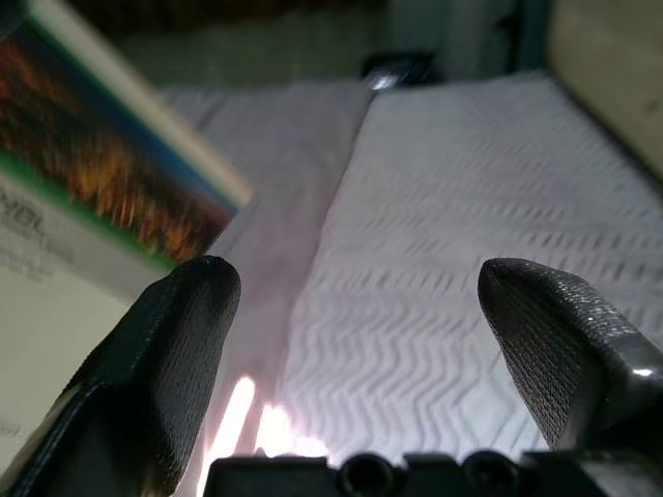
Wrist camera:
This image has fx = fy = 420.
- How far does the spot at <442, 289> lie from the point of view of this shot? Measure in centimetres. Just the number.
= 49.9
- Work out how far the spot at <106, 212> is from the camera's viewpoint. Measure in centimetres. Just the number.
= 29.9
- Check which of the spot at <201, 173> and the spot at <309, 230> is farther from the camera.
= spot at <309, 230>
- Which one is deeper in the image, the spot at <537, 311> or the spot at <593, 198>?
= spot at <593, 198>
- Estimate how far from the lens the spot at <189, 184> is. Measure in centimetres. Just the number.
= 33.2
